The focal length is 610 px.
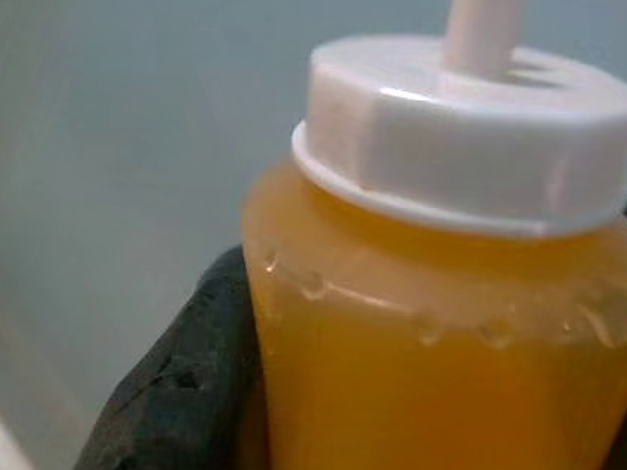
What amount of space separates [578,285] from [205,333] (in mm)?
39

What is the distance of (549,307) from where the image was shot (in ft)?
0.19

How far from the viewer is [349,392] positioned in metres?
0.06

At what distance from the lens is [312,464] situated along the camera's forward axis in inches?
2.63

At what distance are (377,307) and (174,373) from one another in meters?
0.02

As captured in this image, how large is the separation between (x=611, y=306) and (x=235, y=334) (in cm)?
3.9

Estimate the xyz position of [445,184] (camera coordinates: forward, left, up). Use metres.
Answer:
(0.059, -0.013, 0.005)

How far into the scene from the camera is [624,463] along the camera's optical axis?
62 mm

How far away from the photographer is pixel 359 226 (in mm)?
61

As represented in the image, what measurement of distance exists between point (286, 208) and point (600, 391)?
3.8cm

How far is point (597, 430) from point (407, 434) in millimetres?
21

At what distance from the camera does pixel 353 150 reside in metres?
0.06

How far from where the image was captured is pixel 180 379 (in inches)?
2.45

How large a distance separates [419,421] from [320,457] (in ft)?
0.04

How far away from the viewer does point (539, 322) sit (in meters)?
0.06

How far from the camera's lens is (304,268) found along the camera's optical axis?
6.1cm

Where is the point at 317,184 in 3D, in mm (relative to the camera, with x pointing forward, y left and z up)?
(62, -1, 5)

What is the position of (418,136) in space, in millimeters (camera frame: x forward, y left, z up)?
(58, -10, 10)
